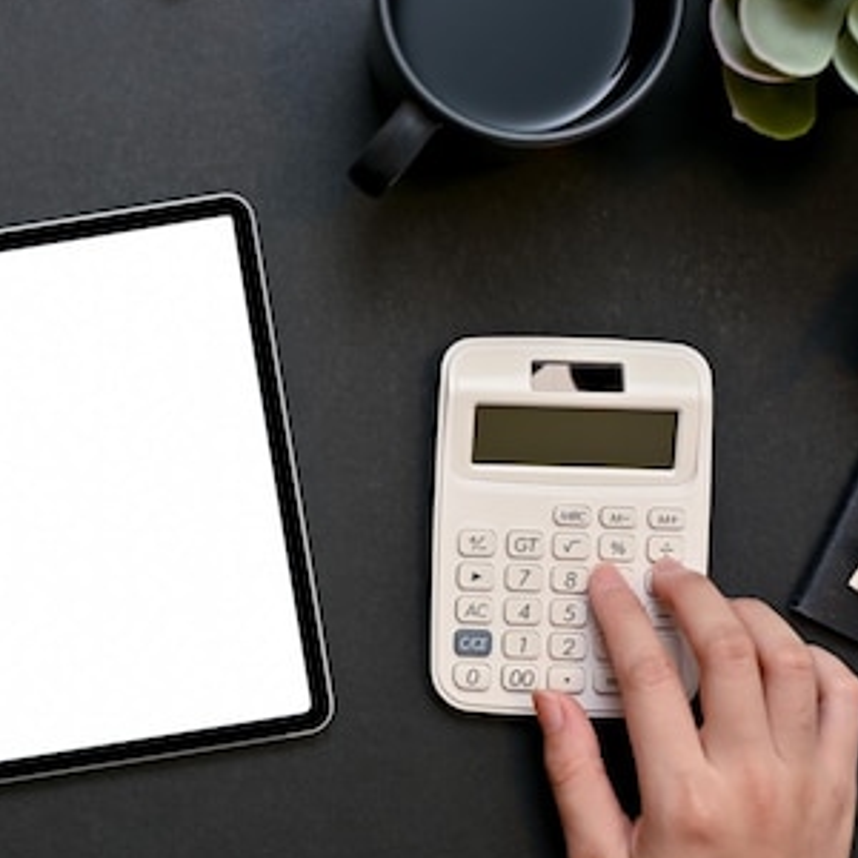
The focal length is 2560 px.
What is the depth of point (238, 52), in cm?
84.3
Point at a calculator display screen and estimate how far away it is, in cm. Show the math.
Pixel: (576, 436)
Opposite edges: (476, 436), (676, 439)
Size in pixels = sqrt((676 - 476)^2 + (439 - 436)^2) = 200 px
True size ≈ 6.5 cm
Distance = focal length * true size / size in pixels = 2560 * 6.5 / 200 = 83.2 cm
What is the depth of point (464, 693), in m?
0.827
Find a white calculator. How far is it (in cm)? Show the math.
Pixel: (559, 507)
Opposite edges: (493, 710), (613, 341)
Size in pixels = sqrt((613 - 493)^2 + (710 - 341)^2) = 388 px
True size ≈ 12.6 cm
Distance = focal length * true size / size in pixels = 2560 * 12.6 / 388 = 83.1 cm
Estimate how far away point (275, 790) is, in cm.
83.5
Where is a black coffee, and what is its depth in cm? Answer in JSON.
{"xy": [513, 12], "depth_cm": 79.9}
